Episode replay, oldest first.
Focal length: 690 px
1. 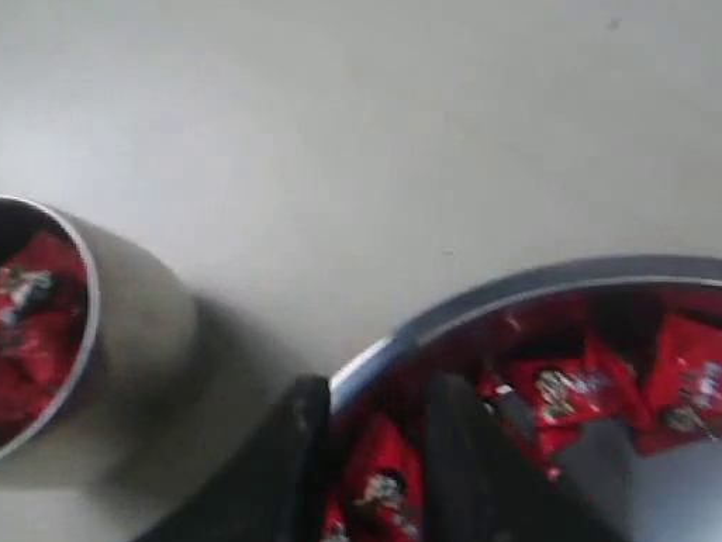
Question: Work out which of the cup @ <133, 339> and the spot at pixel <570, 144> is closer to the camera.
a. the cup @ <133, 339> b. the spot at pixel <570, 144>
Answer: a.

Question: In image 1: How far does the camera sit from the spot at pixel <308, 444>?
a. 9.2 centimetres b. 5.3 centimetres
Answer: a.

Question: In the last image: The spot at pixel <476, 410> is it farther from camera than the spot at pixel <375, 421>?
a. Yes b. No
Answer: b.

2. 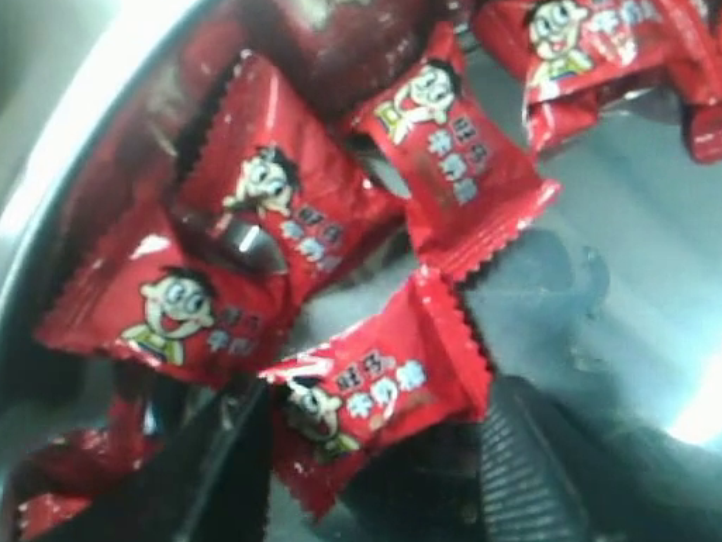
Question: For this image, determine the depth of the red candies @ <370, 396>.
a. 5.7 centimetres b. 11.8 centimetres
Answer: b.

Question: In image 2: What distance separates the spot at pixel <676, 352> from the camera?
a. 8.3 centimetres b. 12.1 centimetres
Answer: b.

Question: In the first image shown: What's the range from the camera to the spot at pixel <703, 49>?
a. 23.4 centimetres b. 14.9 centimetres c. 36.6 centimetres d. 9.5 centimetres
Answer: a.

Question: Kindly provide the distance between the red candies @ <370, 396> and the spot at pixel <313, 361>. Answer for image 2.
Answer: 1.2 centimetres

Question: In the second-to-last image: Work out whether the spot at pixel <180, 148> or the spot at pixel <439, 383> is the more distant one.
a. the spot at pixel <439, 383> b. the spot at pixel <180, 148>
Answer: b.

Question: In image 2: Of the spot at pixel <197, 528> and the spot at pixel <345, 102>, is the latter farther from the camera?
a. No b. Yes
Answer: b.

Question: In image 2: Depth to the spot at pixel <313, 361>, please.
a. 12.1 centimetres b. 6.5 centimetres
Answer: a.

